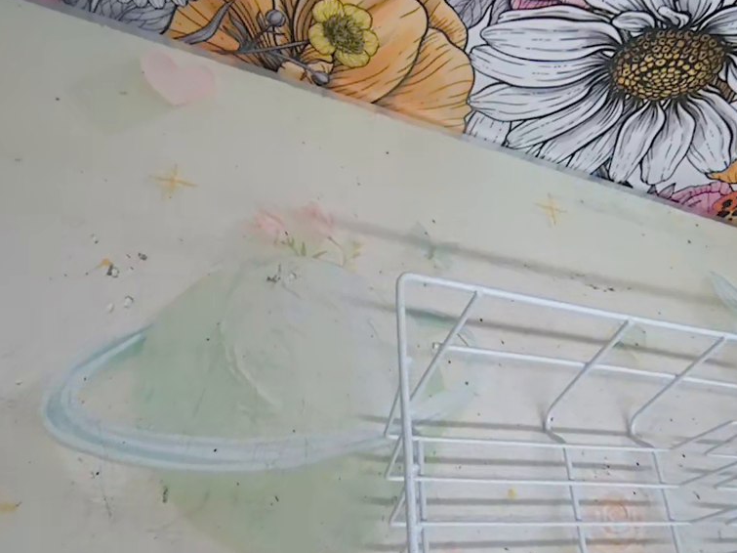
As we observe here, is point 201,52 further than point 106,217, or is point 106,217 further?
point 201,52

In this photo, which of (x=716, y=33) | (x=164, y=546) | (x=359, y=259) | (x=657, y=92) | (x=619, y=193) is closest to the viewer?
(x=164, y=546)

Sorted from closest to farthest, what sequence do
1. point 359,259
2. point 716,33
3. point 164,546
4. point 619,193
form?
1. point 164,546
2. point 359,259
3. point 716,33
4. point 619,193

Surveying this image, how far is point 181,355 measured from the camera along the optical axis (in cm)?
42.1

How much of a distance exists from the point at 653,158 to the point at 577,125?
10.1cm

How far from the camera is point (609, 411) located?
502 millimetres

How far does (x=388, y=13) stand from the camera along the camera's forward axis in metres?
0.544

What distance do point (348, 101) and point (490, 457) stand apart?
0.308 m

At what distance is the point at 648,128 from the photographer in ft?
2.049

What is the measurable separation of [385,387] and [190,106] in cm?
24.5

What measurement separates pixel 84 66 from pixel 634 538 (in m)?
0.504

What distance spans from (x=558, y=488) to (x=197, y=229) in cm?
30.1

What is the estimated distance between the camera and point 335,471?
0.411m

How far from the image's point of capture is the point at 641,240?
2.051ft

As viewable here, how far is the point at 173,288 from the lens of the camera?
442 mm

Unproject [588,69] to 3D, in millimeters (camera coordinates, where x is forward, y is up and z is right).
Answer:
(573, 176, 201)

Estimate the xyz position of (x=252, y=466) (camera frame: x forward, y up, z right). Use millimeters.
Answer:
(399, -103, -63)

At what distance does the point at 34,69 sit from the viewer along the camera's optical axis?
0.494m

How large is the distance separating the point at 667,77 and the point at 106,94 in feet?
1.528

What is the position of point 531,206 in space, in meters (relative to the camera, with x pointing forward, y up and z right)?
(0.593, 0.061, 0.153)

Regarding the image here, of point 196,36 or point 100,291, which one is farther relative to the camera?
point 196,36

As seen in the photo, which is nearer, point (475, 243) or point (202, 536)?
point (202, 536)

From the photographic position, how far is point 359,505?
0.405m
